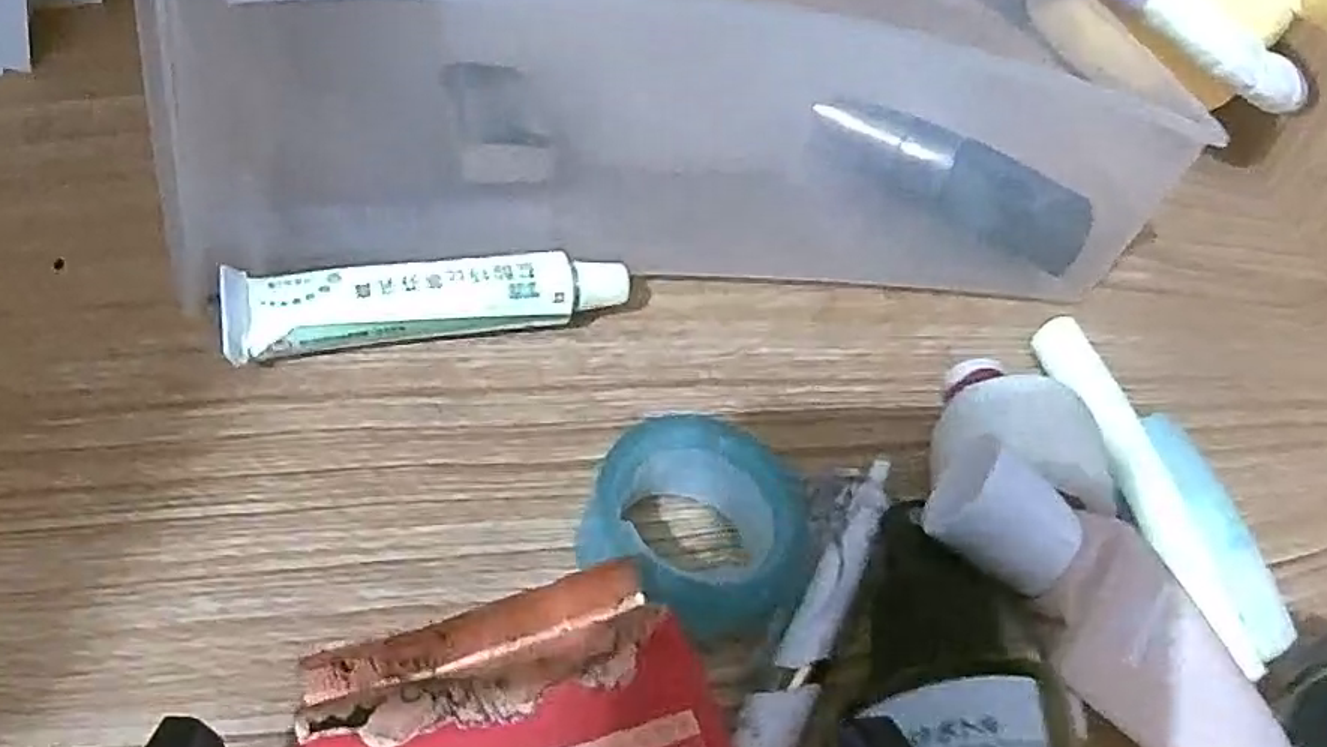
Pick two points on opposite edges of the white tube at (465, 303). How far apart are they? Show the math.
Physical span ≈ 8.5 cm
Opposite edges: (222, 316), (628, 295)
Span in pixels = √((628 − 222)² + (316 − 295)²) = 407 px
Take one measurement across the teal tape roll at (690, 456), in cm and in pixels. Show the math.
Physical span ≈ 4.2 cm
Opposite edges: (603, 459), (803, 589)
Span in pixels = √((803 − 603)² + (589 − 459)²) = 239 px
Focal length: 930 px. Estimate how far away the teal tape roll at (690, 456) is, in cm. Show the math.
Distance = focal length × physical span ÷ span in pixels = 930 × 4.2 ÷ 239 = 16.3 cm
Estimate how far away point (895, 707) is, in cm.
12.3
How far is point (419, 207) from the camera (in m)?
0.18
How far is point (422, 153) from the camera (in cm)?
16.6
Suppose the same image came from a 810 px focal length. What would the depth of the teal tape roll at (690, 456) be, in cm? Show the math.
Distance = focal length × physical span ÷ span in pixels = 810 × 4.2 ÷ 239 = 14.2 cm
